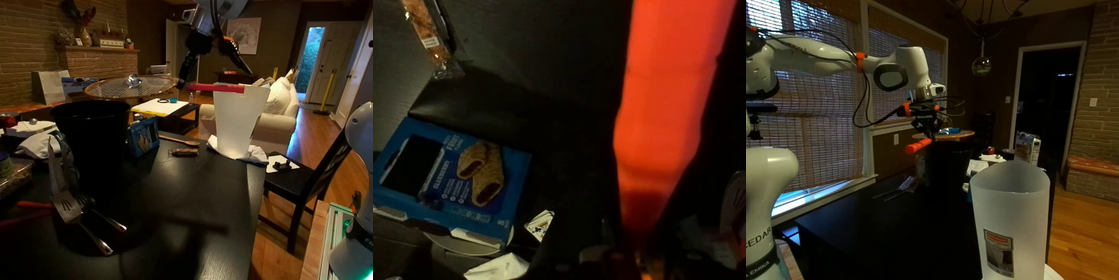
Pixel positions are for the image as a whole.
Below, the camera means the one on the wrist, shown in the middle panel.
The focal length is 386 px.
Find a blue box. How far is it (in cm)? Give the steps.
Location: (452, 180)
Endpoints: (376, 160), (518, 206)
Apparent size = √((518 - 376)² + (206 - 160)²) = 149 px
Real size ≈ 20.7 cm
Depth = focal length · real size / apparent size = 386 · 20.7 / 149 = 53.6 cm
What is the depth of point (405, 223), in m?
0.516
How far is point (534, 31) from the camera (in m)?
0.485
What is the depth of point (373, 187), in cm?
51.4
